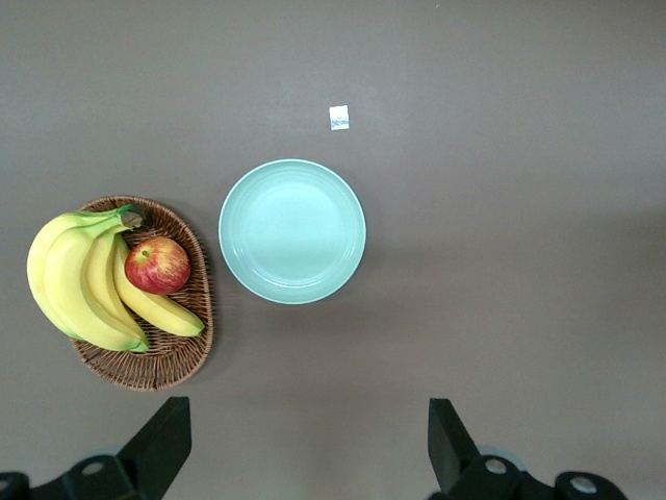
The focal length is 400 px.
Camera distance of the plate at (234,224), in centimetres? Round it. Roughly 56 cm.
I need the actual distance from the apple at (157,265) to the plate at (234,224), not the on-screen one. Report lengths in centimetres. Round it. Estimated: 11 cm.
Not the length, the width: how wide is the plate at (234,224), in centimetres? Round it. It's about 20 cm across.
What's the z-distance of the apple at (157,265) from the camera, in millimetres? 500 mm, roughly.
